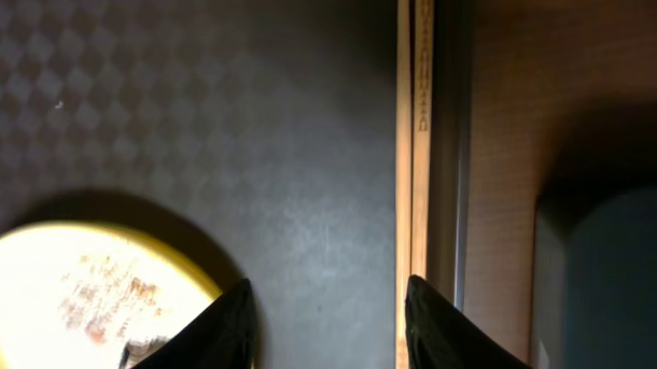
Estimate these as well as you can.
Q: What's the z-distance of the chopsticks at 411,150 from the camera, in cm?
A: 16.5 cm
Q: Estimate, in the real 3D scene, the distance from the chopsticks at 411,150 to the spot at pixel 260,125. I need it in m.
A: 0.074 m
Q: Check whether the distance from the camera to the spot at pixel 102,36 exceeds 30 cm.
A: no
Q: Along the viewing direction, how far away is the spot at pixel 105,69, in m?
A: 0.171 m
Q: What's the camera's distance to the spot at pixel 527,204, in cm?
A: 16.6 cm
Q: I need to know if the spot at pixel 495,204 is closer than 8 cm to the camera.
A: no
